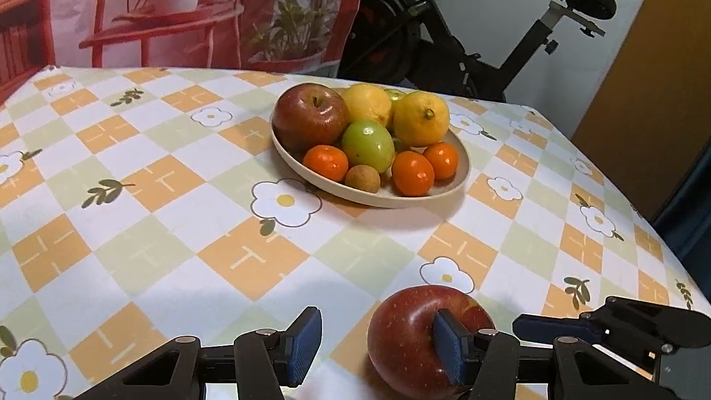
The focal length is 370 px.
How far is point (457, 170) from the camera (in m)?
0.353
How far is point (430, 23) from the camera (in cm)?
116.4
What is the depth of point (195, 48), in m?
0.777
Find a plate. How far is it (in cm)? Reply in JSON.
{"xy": [387, 197], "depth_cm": 27.6}
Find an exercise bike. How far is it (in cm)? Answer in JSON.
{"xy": [387, 49], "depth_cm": 129.0}
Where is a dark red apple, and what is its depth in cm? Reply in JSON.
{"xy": [401, 348], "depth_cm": 15.8}
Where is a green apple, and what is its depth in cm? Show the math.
Position in the image: (368, 144)
Edges: (342, 138), (395, 151)
Apparent size = sqrt((395 - 342)^2 + (151 - 138)^2) = 55 px
Physical size: about 4.6 cm
Depth = focal length * physical size / apparent size = 370 * 4.6 / 55 = 30.9 cm
